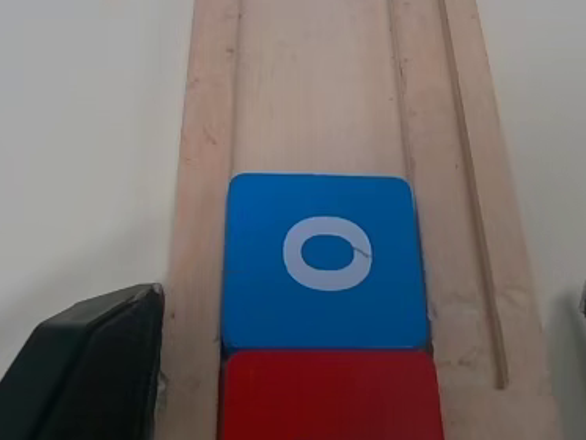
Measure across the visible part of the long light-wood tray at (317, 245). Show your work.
Physical span ≈ 6.0 cm
Endpoints: (173, 245), (523, 245)
Span in the image = 523 - 173 = 350 px
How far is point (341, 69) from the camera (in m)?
0.128
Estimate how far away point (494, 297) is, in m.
0.101
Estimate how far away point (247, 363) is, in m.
0.090
